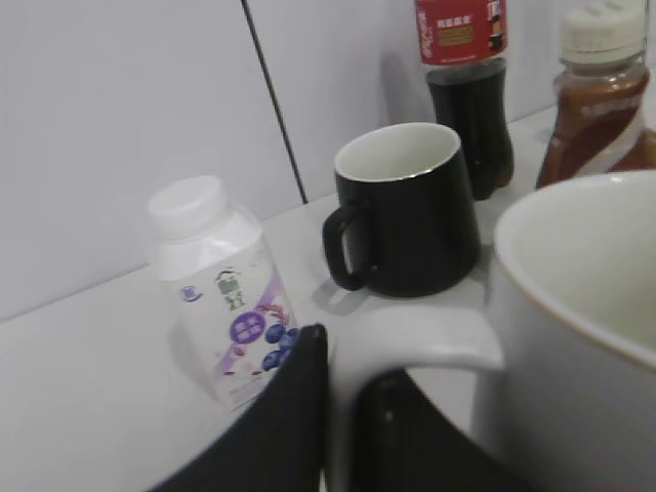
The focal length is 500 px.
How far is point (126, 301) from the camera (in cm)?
39.9
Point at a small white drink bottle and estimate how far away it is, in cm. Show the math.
Location: (221, 286)
Endpoints: (178, 311), (272, 262)
Apparent size = √((272 - 178)² + (311 - 262)²) = 106 px
True size ≈ 5.2 cm
Depth = focal length · true size / apparent size = 500 · 5.2 / 106 = 24.5 cm
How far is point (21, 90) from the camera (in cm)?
35.2
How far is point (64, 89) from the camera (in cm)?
36.1
